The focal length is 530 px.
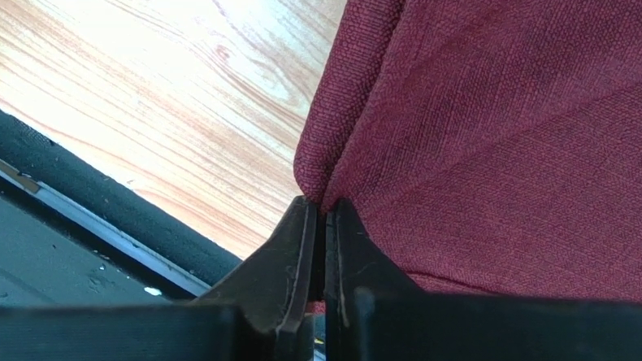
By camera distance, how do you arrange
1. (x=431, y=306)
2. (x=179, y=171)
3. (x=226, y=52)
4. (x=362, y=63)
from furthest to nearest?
(x=179, y=171) → (x=226, y=52) → (x=362, y=63) → (x=431, y=306)

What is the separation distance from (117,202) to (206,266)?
47 millimetres

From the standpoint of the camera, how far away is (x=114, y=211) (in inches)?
8.95

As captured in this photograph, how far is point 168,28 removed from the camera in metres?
0.18

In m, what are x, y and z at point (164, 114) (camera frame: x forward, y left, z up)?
(0.198, 0.060, 0.025)

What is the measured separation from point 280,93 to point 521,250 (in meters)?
0.11

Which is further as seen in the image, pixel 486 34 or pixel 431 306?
pixel 486 34

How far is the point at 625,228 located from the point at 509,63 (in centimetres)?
7.6

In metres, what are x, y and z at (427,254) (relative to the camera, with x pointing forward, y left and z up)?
(0.205, -0.041, -0.029)

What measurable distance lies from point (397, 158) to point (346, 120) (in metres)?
0.03

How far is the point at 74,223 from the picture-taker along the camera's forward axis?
235 millimetres

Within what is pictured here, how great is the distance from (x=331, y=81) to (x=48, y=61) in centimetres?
11.3

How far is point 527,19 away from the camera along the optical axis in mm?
160

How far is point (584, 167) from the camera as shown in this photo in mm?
180

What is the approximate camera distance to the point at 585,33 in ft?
0.52

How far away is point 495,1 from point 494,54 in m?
0.02

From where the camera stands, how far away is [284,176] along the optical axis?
0.663 ft

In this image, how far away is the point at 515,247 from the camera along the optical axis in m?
0.20

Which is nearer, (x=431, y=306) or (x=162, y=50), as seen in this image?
(x=431, y=306)

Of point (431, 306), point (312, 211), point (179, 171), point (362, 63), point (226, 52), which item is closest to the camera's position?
point (431, 306)

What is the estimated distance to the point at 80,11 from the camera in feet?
0.61

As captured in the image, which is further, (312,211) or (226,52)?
(226,52)

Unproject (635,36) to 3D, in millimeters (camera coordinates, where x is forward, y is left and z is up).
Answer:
(157, -96, 44)
